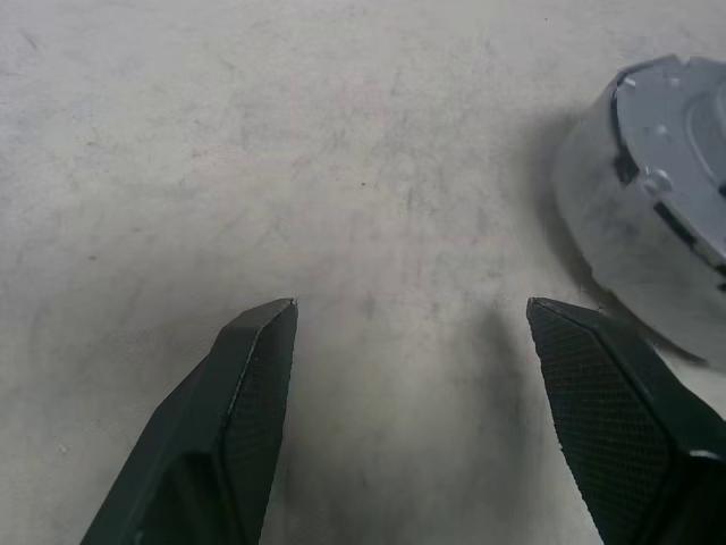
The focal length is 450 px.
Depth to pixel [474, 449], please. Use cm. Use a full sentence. Relative to the camera, pixel [474, 449] sits at a depth of 9.6 cm.
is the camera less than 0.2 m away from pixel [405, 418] Yes.
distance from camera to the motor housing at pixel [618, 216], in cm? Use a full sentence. The motor housing at pixel [618, 216] sits 10.6 cm from the camera.
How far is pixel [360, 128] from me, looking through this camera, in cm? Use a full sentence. The range from the camera to pixel [360, 128] is 14.0 cm.
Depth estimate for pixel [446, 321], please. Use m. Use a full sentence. In camera coordinates, pixel [446, 321] has a depth of 0.111 m.
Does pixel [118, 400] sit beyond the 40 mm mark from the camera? Yes.
